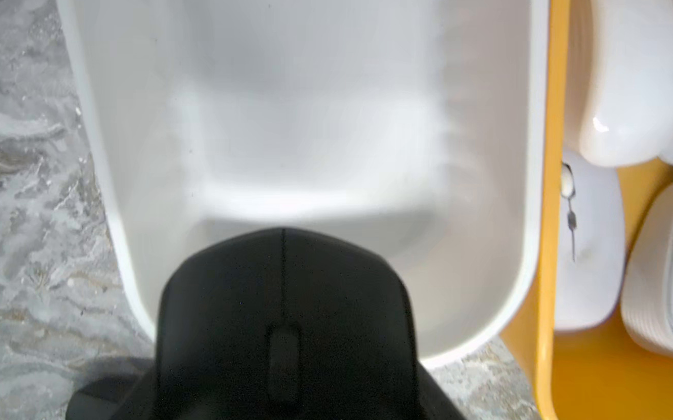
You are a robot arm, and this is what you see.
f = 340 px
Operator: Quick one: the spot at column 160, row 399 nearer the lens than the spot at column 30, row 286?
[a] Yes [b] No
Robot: a
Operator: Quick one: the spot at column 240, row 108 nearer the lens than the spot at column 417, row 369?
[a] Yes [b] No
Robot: b
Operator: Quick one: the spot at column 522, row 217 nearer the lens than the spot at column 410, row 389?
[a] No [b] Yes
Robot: a
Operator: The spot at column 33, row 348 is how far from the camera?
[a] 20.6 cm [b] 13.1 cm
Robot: a
